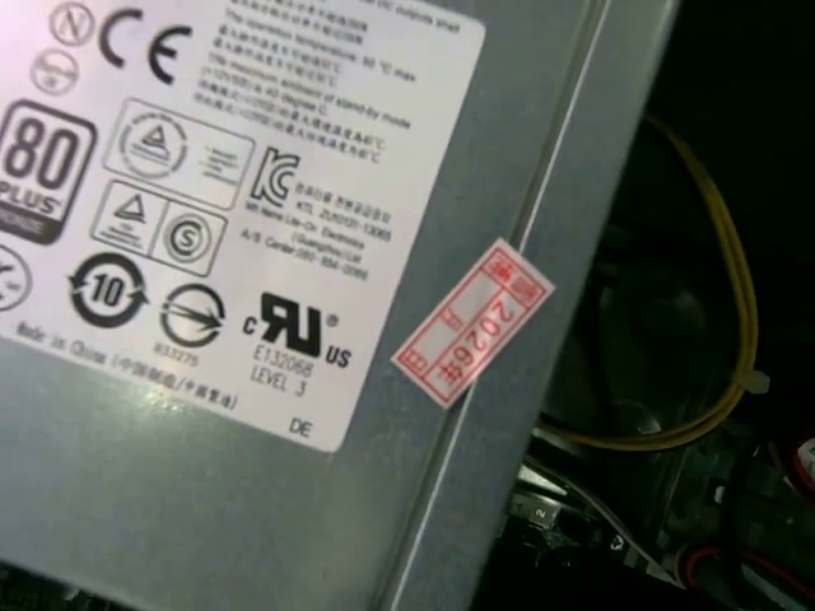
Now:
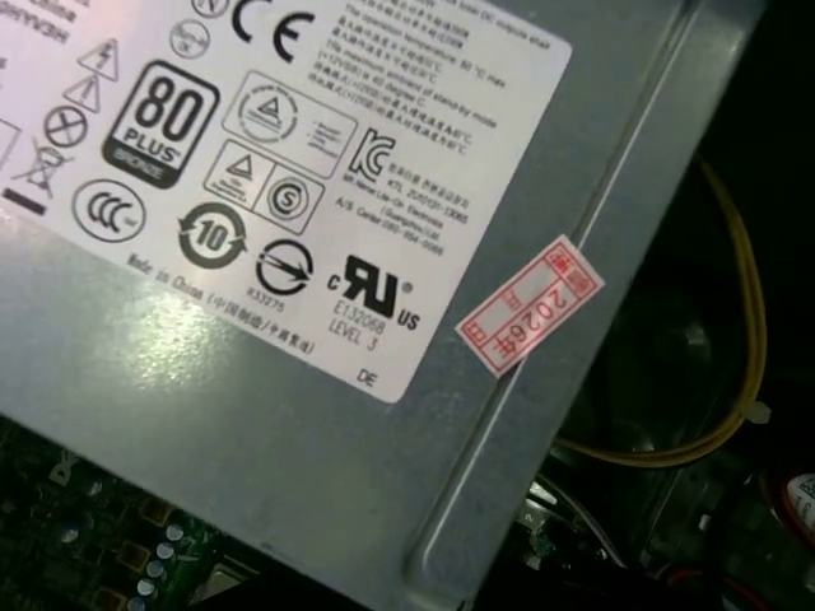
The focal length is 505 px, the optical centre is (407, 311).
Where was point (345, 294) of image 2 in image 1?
[264, 337]
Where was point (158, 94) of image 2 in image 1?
[27, 139]
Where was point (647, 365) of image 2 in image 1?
[642, 342]
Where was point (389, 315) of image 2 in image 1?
[315, 354]
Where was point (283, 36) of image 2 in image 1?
[159, 55]
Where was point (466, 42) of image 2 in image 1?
[366, 36]
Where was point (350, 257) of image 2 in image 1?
[265, 295]
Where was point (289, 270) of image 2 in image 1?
[199, 318]
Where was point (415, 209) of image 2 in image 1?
[331, 231]
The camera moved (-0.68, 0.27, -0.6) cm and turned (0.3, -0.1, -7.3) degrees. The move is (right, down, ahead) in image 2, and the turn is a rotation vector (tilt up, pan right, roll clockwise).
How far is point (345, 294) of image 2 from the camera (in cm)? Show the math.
Match in image 1: (264, 337)
Lens distortion: small
Without the rotation = (264, 337) rotated by (-0.3, 0.1, 7.3) degrees = (263, 321)
Shift in x = 263 − 345 = -82 px
Pixels from centre = 263 − 407 = -144 px
Depth = (focal length × move right − pixels from centre × move ahead) / shift = (505 × (-0.68) − (-144) × (-0.6)) / (-82) = (-343.4 − 86.4) / (-82) = -429.8 / (-82) = 5.2 cm
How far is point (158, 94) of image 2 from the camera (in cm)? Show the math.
Match in image 1: (27, 139)
Lens distortion: small
Without the rotation = (27, 139) rotated by (-0.3, 0.1, 7.3) degrees = (54, 96)
Shift in x = 54 − 158 = -104 px
Pixels from centre = 54 − 407 = -353 px
Depth = (focal length × move right − pixels from centre × move ahead) / shift = (505 × (-0.68) − (-353) × (-0.6)) / (-104) = (-343.4 − 211.8) / (-104) = -555.2 / (-104) = 5.3 cm
